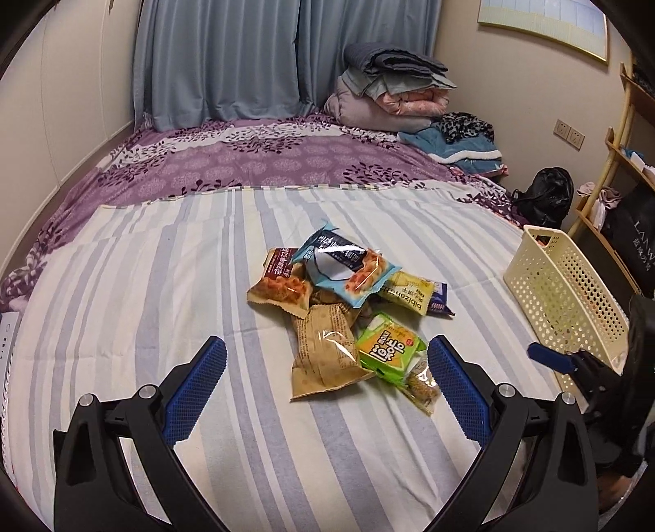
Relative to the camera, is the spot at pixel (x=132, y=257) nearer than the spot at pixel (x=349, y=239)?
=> No.
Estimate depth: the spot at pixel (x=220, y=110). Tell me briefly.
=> 1104mm, roughly.
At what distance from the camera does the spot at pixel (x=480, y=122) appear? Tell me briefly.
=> It's about 1034mm away.
